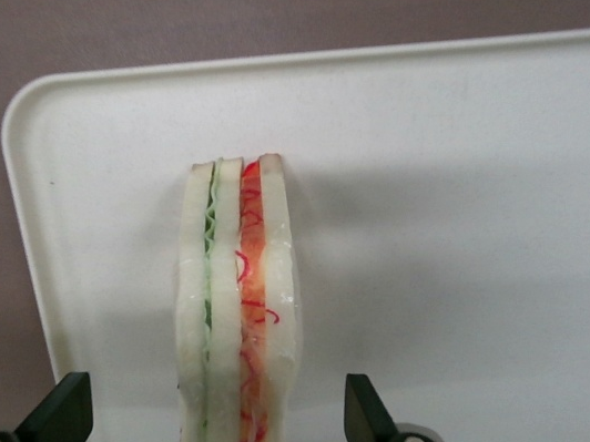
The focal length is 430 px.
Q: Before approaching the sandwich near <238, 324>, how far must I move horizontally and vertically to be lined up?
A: Jog 0.6 centimetres to the right and 1.9 centimetres up.
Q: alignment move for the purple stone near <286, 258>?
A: I can't see the purple stone here.
